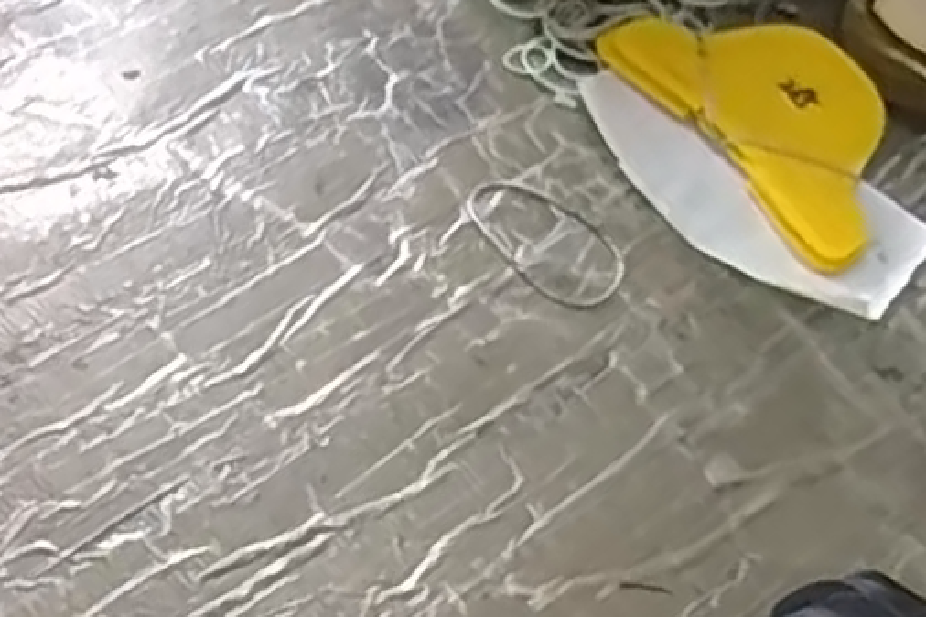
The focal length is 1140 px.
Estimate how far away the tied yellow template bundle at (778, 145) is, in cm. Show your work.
Edges: (625, 21), (862, 254)
Actual size ~ 14.6 cm
Size in the image = sqrt((862 - 625)**2 + (254 - 21)**2) = 332 px
Distance from the camera = focal length * actual size / size in the image = 1140 * 14.6 / 332 = 50.1 cm
